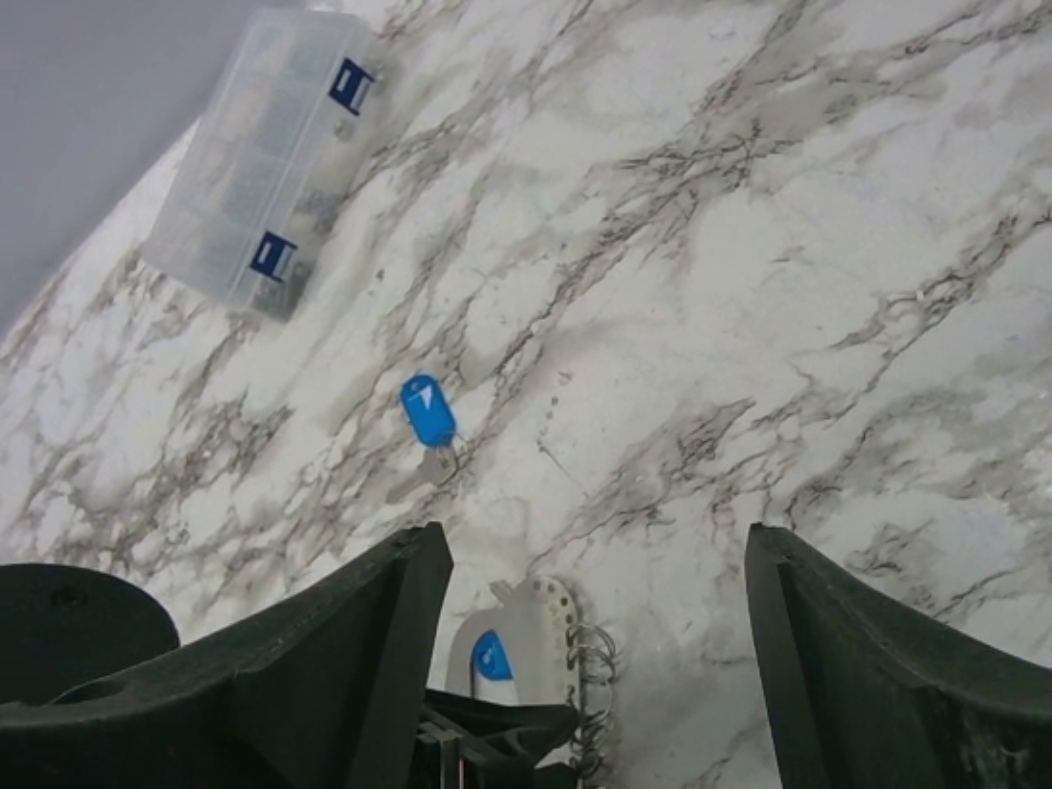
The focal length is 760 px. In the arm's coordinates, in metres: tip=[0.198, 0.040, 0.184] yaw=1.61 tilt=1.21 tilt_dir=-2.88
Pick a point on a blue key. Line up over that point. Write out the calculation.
Blue key: at (431, 416)
Where the gripper would land: (832, 604)
Offset right in the picture ~ -0.206 m
Offset up in the picture ~ 0.111 m
Picture right, in the arm's axes = (cos(yaw), sin(yaw)) = (cos(1.61), sin(1.61)) = (-0.039, 0.999)
Picture up, in the arm's axes = (-sin(yaw), cos(yaw)) = (-0.999, -0.039)
Move = offset right * picture right + offset up * picture up = -0.206 * (-0.039, 0.999) + 0.111 * (-0.999, -0.039) = (-0.103, -0.210) m
Target = tip + move = (0.198, 0.040) + (-0.103, -0.210) = (0.095, -0.170) m
Distance to move = sqrt((-0.103)**2 + (-0.210)**2) = 0.234 m
Lined up before the move (within 0.02 m)? 0.234 >= 0.02, so no
